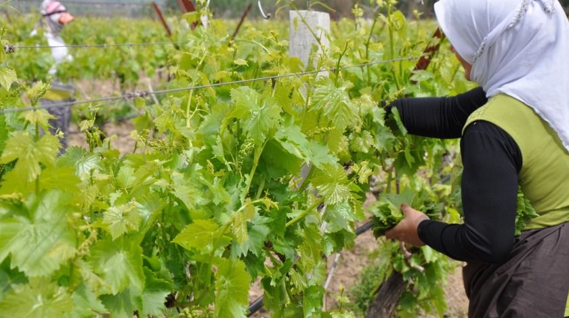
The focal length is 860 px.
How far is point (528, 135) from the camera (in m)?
2.022
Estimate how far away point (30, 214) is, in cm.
146.7
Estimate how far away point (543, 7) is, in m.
2.074
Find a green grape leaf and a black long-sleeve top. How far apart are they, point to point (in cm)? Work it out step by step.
Green grape leaf: at (200, 236), depth: about 163.1 cm
Black long-sleeve top: at (476, 178), depth: about 198.8 cm
Difference across the image: about 60.8 cm
Depth difference = 198.8 - 163.1 = 35.7 cm
Distance = sqrt(difference across the image^2 + depth difference^2) = sqrt(60.8^2 + 35.7^2) = 70.5 cm
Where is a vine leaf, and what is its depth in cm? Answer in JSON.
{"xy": [118, 263], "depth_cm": 155.4}
